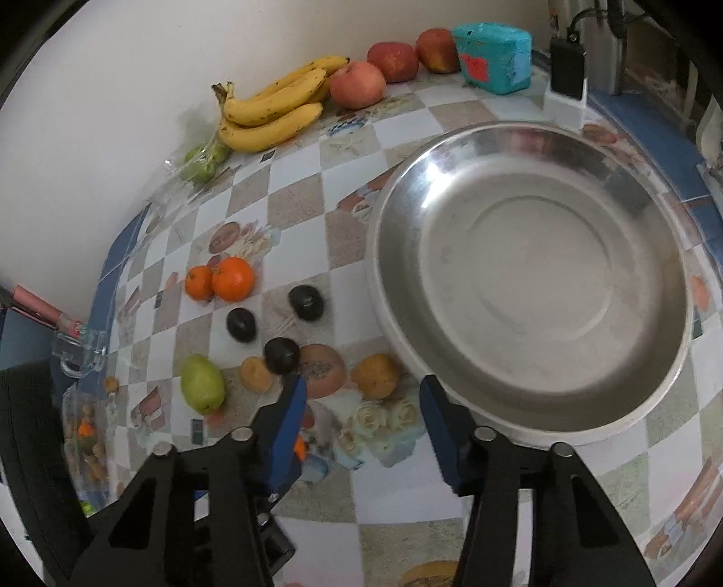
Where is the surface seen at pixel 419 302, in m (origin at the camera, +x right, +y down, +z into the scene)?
(0.037, -0.005, 0.171)

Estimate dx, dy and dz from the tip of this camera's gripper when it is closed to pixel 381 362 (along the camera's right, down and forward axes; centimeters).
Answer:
(1.1, -0.7, 2.5)

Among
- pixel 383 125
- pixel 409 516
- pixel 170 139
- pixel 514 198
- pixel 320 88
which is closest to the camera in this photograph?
pixel 409 516

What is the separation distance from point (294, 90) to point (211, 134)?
0.252 meters

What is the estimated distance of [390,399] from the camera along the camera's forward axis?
0.165 meters

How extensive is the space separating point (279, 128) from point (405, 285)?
0.974 feet

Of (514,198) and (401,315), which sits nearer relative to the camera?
(401,315)

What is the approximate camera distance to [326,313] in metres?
0.204

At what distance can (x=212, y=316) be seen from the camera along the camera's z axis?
251mm

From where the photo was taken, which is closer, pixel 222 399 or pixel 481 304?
pixel 481 304

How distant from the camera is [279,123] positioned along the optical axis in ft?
0.986

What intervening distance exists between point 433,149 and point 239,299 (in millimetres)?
205

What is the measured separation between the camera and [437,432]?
85 millimetres

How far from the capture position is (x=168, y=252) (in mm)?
337

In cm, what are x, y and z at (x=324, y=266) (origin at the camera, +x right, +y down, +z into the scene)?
(-2.9, -3.6, 22.0)

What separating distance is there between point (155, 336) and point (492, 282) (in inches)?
14.72

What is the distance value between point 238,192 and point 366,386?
0.981 feet

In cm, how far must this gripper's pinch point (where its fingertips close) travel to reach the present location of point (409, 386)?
4.6

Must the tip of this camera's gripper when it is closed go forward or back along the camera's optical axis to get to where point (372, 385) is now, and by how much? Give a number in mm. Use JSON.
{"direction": "forward", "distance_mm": 23}

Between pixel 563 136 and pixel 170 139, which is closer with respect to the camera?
pixel 563 136

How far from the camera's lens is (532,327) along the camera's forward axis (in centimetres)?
14.8

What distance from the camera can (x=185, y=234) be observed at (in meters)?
0.333

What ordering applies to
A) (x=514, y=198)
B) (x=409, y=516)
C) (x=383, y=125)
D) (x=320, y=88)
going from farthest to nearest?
(x=320, y=88), (x=383, y=125), (x=514, y=198), (x=409, y=516)

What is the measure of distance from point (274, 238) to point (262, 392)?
0.144 m

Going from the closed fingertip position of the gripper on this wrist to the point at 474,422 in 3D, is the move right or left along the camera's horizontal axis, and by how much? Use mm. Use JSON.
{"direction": "right", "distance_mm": 36}

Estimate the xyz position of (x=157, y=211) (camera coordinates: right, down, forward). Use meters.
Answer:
(-0.420, -0.205, 0.437)

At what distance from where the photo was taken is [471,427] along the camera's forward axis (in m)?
0.077
